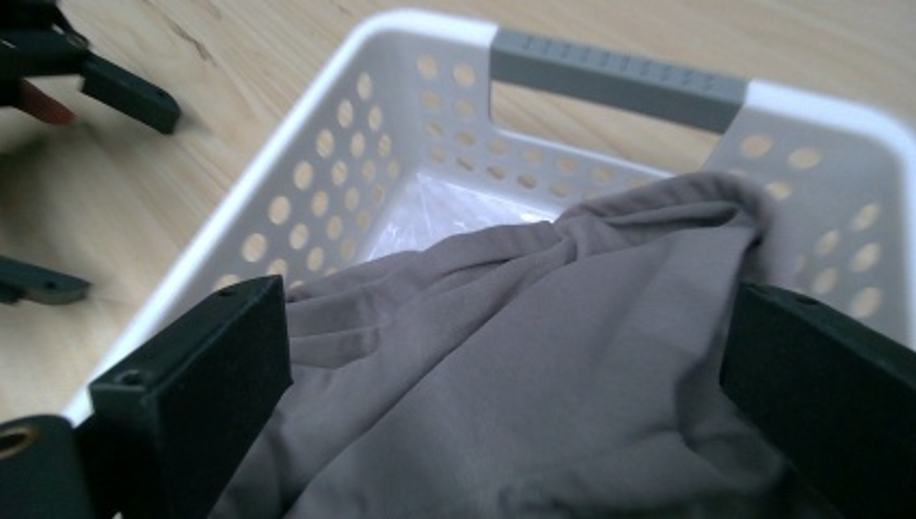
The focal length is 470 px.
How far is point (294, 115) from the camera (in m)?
0.14
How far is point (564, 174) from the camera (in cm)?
19.0
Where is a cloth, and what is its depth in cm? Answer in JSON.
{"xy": [519, 357], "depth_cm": 14.6}
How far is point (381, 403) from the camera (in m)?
0.15
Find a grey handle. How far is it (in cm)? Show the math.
Location: (614, 65)
Edge pixels: (491, 53), (738, 107)
Apparent span = sqrt((738 - 491)^2 + (107 - 53)^2) = 253 px
Actual span ≈ 7.7 cm
Depth = focal length * actual span / apparent span = 470 * 7.7 / 253 = 14.3 cm
